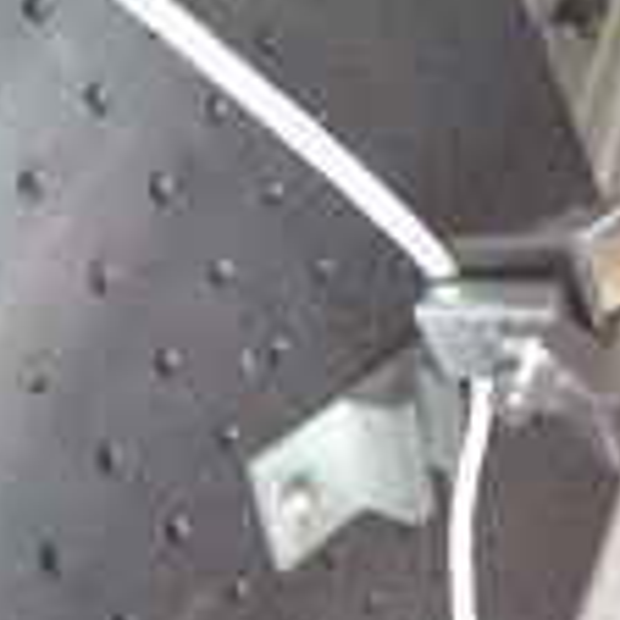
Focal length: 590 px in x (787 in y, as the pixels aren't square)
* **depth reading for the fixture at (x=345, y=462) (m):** 0.189
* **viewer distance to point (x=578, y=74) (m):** 0.550
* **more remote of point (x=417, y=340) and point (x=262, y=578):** point (x=417, y=340)
